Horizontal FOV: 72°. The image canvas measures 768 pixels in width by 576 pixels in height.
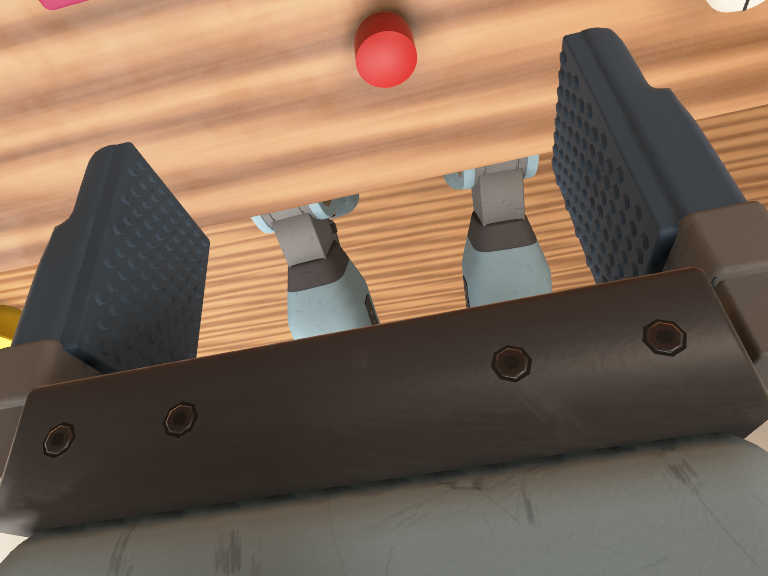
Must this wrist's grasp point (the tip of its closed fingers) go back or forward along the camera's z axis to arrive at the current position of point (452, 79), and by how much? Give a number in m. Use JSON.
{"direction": "forward", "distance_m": 0.221}

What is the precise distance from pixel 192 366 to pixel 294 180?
13.92 inches

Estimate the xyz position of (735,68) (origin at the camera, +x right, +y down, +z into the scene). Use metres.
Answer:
(0.243, -0.152, 0.362)

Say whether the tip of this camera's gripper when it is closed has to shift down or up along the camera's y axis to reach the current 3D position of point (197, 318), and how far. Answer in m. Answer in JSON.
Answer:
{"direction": "down", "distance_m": 0.040}

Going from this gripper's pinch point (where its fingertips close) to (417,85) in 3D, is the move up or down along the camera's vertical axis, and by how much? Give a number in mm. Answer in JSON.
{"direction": "up", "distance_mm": 103}

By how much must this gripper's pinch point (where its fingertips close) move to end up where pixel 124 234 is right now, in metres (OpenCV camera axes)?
(-0.047, 0.021, -0.019)

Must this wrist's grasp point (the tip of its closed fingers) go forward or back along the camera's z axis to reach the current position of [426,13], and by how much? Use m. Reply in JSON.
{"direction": "forward", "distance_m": 0.183}

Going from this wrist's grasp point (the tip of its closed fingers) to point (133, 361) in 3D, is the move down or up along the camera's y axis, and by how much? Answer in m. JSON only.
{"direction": "down", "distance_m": 0.047}

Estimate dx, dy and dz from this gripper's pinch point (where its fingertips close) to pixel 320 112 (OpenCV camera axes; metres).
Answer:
(-0.037, -0.088, 0.233)

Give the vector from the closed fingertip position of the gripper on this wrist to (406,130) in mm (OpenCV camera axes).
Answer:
(23, -82, 253)

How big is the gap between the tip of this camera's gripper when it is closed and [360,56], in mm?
201

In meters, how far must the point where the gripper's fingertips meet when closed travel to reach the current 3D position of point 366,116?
0.255

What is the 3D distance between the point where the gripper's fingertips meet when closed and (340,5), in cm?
21.8

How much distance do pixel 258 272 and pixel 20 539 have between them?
167.4 centimetres

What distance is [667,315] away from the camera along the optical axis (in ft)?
0.205

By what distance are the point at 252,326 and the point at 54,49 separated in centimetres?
184.4

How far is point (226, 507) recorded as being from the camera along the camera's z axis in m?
0.063

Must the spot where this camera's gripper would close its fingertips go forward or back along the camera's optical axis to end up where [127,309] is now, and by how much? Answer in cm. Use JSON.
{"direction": "back", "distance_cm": 2.2}

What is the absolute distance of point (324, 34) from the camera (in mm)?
315

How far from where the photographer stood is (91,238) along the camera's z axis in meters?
0.102
